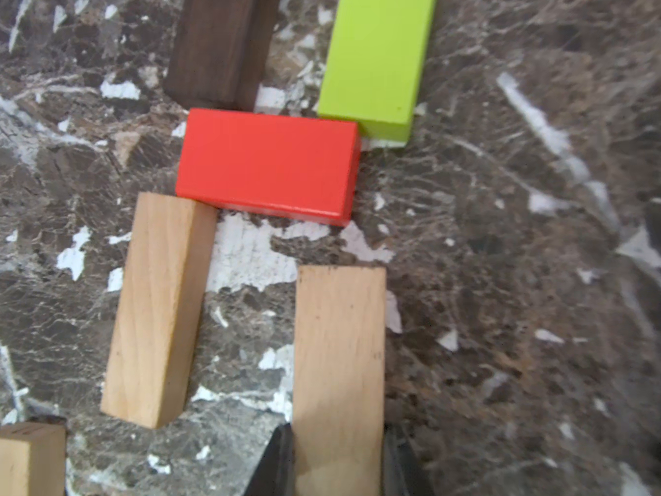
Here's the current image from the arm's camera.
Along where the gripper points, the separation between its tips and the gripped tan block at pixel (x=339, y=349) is 0.7 cm.
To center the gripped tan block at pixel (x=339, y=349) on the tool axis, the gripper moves 0.1 cm to the right and 2.7 cm up.
